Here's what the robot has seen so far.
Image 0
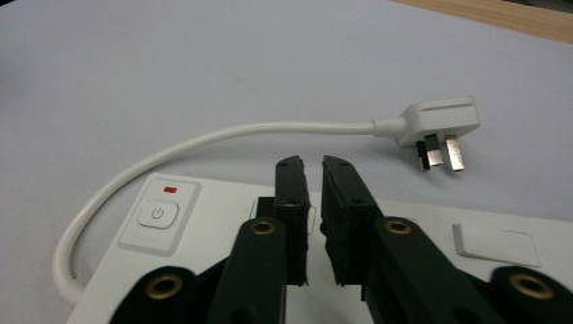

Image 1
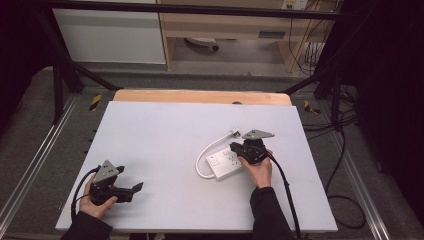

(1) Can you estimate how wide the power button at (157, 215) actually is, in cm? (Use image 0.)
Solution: Approx. 1.3 centimeters
